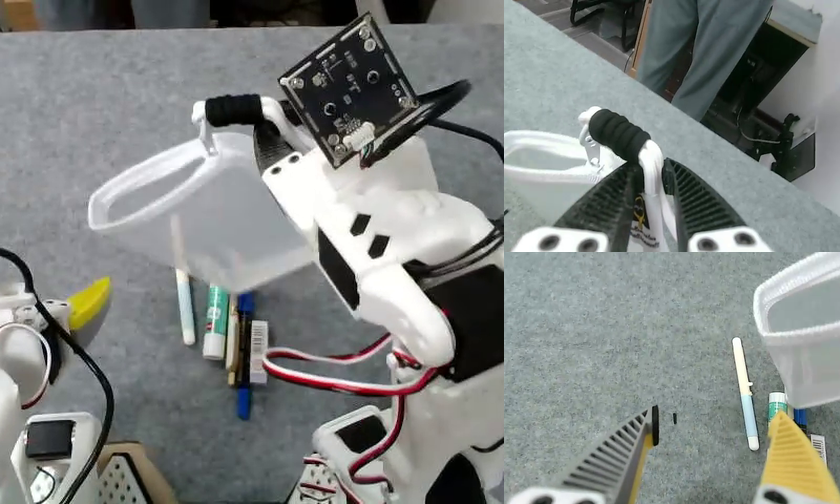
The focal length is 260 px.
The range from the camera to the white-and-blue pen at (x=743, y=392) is 32.0 centimeters.
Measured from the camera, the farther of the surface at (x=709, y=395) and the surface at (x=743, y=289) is the surface at (x=743, y=289).
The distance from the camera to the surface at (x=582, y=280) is 37.4 centimeters.
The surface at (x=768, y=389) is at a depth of 33.0 centimeters.
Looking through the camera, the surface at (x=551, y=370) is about 32.9 centimeters away.
